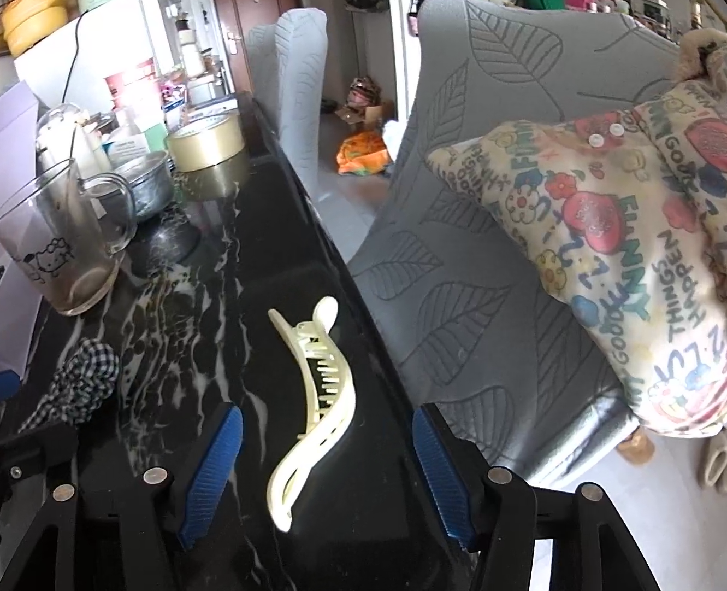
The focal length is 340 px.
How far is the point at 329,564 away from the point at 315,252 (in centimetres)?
18.8

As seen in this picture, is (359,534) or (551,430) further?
(551,430)

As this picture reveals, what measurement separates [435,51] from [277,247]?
303mm

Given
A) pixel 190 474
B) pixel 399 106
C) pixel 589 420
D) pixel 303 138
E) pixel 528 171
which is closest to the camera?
pixel 190 474

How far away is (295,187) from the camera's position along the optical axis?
1.001 feet

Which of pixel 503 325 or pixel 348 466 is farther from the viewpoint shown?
pixel 503 325

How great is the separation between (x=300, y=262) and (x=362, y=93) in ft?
7.698

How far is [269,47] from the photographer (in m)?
0.595

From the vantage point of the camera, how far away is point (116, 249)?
21.4 centimetres

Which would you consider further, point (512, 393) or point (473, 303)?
point (473, 303)

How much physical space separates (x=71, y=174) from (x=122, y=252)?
0.105m

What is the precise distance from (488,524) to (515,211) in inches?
6.11

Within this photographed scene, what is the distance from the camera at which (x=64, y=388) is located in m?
0.129

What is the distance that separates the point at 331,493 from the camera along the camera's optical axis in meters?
0.120

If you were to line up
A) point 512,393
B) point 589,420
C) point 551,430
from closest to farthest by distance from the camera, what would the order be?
point 589,420
point 551,430
point 512,393

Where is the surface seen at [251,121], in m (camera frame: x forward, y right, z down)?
(0.520, -0.190, -0.316)

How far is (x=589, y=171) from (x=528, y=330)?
0.140 meters

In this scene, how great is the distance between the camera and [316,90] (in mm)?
493

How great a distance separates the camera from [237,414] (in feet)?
0.354

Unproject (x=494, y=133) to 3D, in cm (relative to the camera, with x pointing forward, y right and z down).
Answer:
(19.9, 9.1, -11.0)

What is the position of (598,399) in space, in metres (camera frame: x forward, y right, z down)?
(0.182, 0.165, 0.067)

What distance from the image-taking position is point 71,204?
0.161 metres

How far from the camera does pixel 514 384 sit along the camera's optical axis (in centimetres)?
25.0
